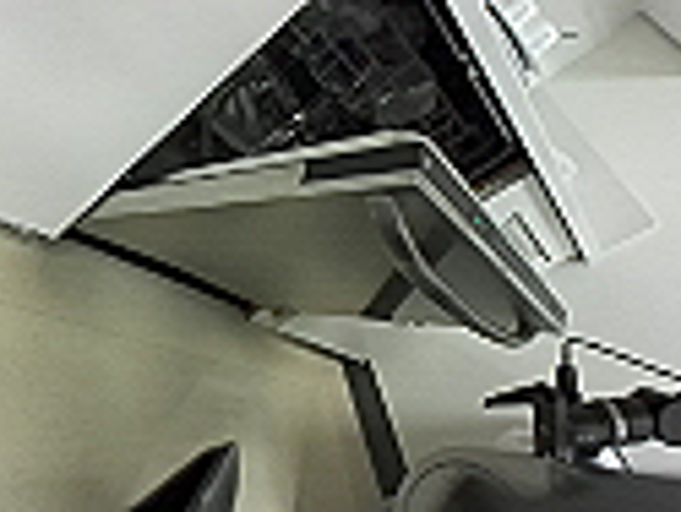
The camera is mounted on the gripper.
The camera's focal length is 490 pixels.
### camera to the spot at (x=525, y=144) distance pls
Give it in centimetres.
~90.9 centimetres

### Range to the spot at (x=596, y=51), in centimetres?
~164.0 centimetres

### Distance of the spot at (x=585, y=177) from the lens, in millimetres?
~1509 millimetres

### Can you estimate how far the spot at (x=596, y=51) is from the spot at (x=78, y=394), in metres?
~1.755 metres

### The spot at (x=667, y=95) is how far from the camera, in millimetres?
~1488 millimetres

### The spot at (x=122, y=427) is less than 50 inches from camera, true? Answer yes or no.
Yes

